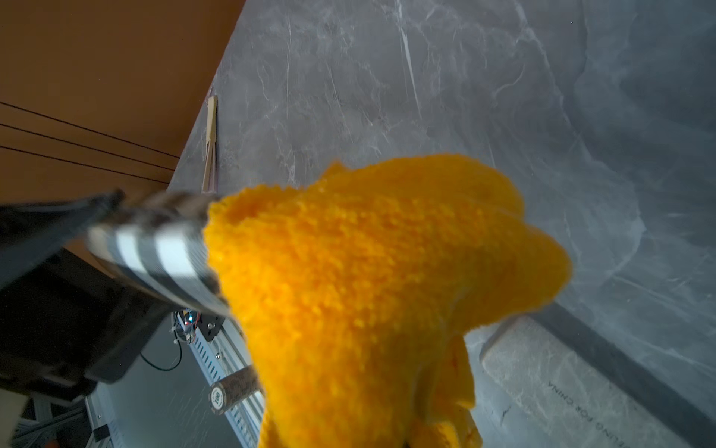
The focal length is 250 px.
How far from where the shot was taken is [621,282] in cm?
22.3

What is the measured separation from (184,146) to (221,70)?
0.21 metres

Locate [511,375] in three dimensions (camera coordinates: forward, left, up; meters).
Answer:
(0.228, -0.146, -0.133)

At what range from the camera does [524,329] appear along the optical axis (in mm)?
226

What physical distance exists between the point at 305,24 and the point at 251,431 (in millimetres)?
651

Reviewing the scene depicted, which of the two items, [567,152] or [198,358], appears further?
[198,358]

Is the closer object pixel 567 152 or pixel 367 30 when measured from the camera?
pixel 567 152

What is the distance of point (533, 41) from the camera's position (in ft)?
0.90

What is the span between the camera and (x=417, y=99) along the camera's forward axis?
332mm

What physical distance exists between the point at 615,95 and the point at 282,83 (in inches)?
17.94

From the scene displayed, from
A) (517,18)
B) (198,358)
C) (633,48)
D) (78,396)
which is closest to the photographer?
(78,396)

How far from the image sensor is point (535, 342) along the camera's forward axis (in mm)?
221

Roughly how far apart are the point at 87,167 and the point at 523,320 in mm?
816

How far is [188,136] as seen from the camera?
638mm

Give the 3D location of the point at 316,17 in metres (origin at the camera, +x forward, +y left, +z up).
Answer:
(0.438, 0.059, 0.328)

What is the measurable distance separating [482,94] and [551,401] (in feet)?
0.96

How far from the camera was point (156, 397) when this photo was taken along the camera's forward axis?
544mm

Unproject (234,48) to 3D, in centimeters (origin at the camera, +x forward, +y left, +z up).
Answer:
(55.0, 25.4, 34.8)

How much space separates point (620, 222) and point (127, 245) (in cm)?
36.1

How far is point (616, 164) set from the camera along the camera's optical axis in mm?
232

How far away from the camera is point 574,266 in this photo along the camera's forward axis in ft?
0.78

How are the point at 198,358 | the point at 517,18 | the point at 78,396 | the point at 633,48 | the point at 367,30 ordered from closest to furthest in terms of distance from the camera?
the point at 78,396, the point at 633,48, the point at 517,18, the point at 367,30, the point at 198,358

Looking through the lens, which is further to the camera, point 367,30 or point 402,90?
point 367,30
